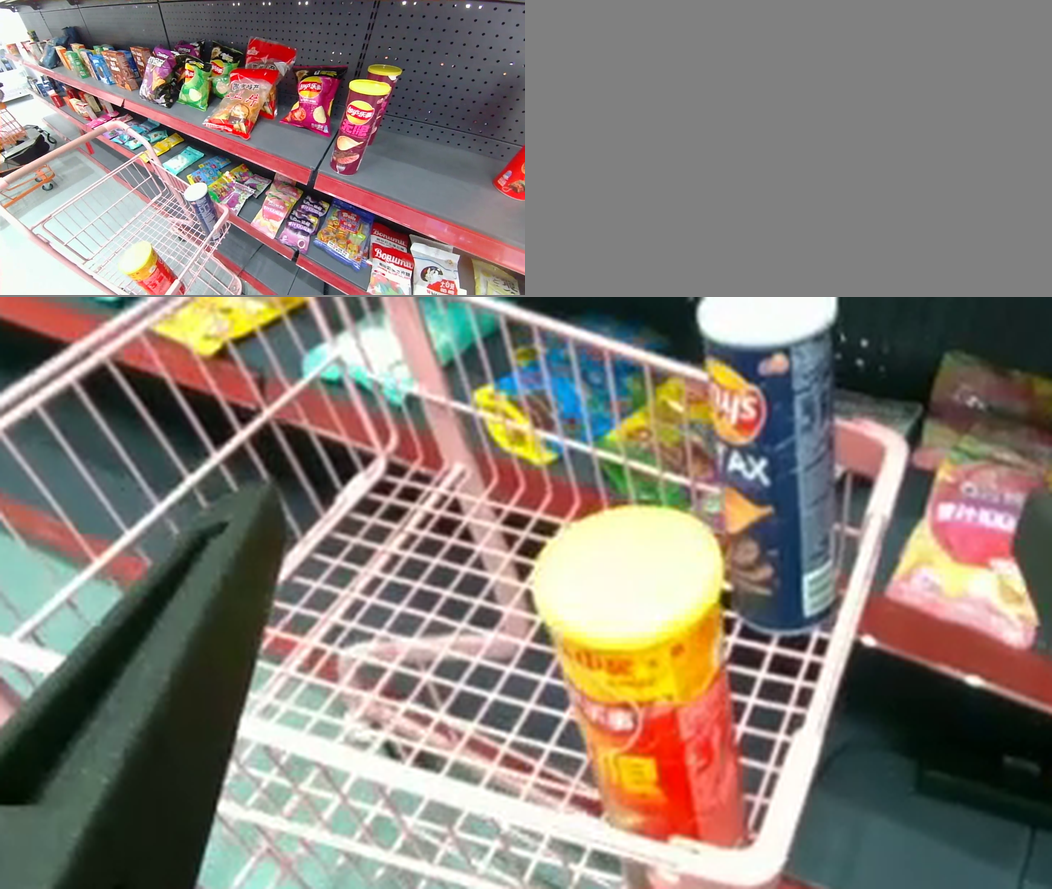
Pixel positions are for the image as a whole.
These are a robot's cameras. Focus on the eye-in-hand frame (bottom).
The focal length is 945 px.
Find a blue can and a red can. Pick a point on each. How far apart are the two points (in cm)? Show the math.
Blue can: at (778, 445), depth ~ 49.3 cm
Red can: at (645, 705), depth ~ 34.6 cm
Difference across the image ~ 13.9 cm
Depth difference = 49.3 - 34.6 = 14.7 cm
Distance = sqrt(difference across the image**2 + depth difference**2) = sqrt(13.9**2 + 14.7**2) = 20.2 cm
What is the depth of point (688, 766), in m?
0.375
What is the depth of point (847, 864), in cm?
101.2
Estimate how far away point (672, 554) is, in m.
0.345
